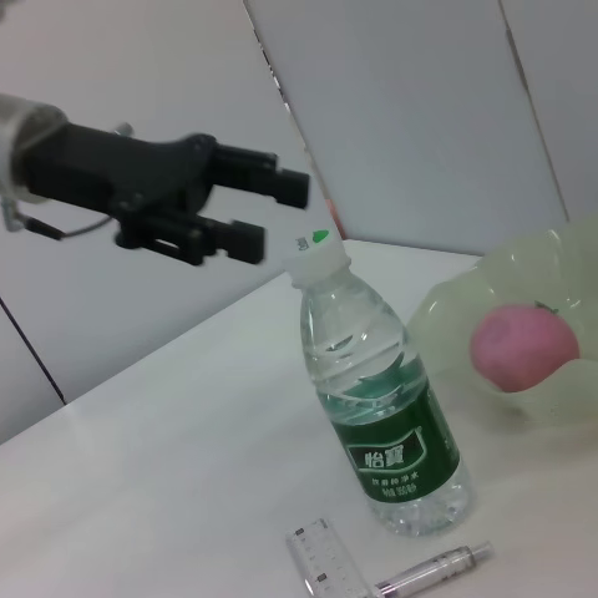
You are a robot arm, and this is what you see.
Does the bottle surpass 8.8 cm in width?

no

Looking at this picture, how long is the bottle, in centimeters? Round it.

It measures roughly 18 cm.

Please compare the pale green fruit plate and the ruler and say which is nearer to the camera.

The ruler is nearer the lens.

